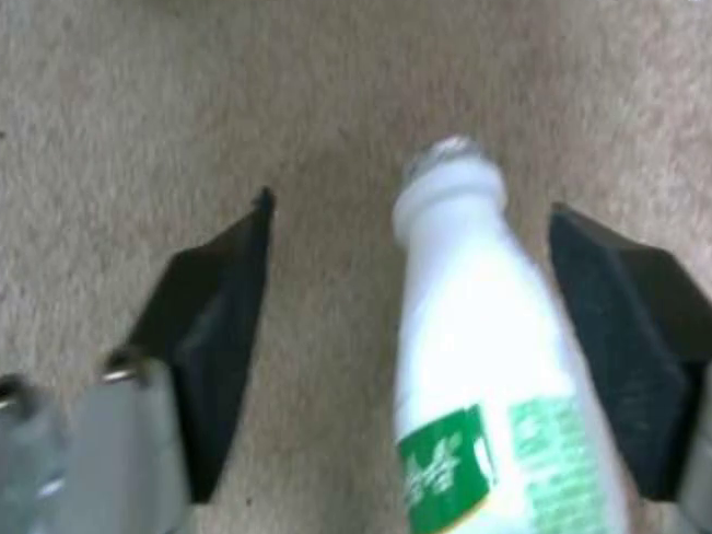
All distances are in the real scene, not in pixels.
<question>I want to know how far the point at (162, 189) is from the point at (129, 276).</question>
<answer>2.6 cm</answer>
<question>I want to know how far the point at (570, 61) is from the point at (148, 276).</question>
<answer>16.4 cm</answer>
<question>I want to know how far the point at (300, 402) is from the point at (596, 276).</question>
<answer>9.7 cm</answer>
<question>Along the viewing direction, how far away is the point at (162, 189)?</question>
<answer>19.5 cm</answer>
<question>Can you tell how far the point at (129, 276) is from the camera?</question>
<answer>18.6 cm</answer>
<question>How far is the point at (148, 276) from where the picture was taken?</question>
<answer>18.6 cm</answer>
